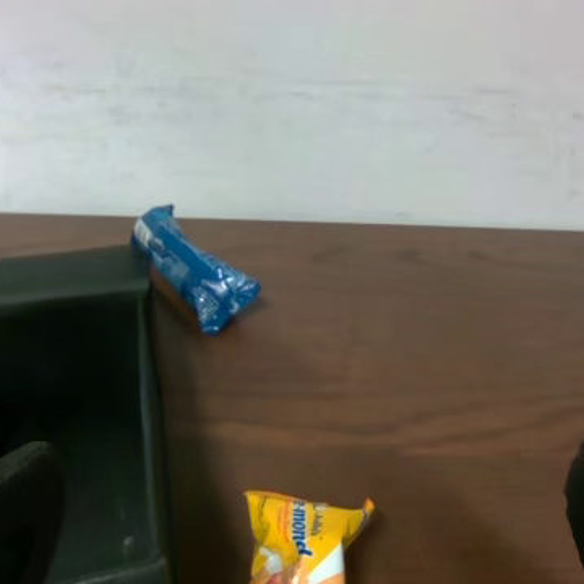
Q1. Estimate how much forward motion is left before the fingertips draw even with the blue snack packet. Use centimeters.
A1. 31.4 cm

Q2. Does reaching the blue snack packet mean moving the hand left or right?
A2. left

